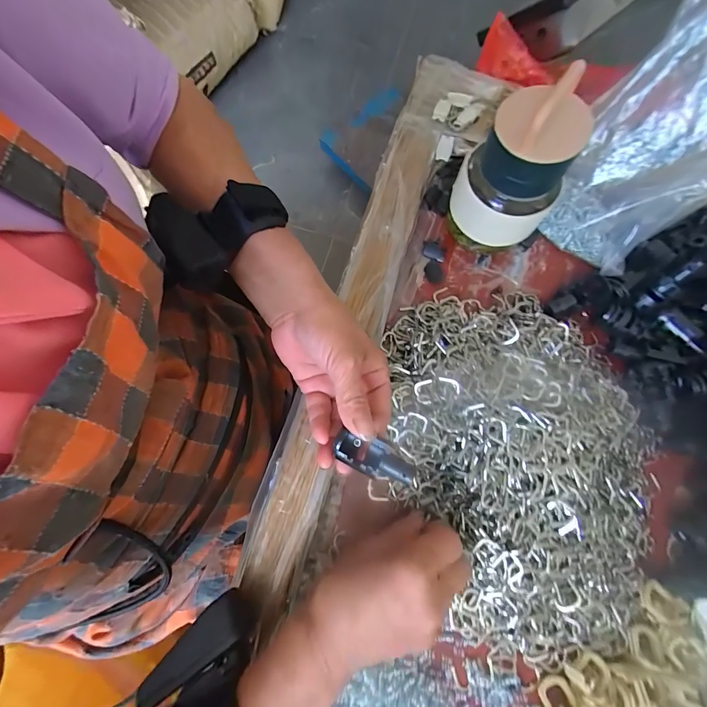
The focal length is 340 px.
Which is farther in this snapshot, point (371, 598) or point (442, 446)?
point (442, 446)

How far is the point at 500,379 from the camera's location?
0.245m

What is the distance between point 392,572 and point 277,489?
0.103 m

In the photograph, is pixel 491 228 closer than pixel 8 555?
No

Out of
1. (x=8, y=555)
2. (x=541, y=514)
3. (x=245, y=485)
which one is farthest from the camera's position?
(x=245, y=485)

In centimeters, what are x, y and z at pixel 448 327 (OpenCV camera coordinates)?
(7.9, -2.2, 28.0)

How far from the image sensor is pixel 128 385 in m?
0.164

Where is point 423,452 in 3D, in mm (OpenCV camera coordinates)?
(55, 77, 265)

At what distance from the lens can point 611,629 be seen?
24.3 centimetres

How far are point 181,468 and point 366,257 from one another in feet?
0.758

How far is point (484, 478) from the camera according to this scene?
240 millimetres

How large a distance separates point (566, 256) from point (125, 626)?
528 millimetres

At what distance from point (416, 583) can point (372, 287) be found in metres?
0.213

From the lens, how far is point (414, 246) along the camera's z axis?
319 millimetres

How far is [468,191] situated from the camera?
266 millimetres

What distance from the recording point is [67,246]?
0.470 ft

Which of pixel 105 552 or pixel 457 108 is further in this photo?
pixel 457 108

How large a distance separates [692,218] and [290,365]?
1.254ft

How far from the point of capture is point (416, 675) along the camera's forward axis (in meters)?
0.238

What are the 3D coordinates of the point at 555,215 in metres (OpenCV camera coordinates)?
(0.184, -0.126, 0.309)

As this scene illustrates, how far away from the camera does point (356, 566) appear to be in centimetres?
21.2

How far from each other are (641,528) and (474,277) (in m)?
0.239

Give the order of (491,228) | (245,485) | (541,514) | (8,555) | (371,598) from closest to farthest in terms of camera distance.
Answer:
1. (8,555)
2. (371,598)
3. (541,514)
4. (491,228)
5. (245,485)
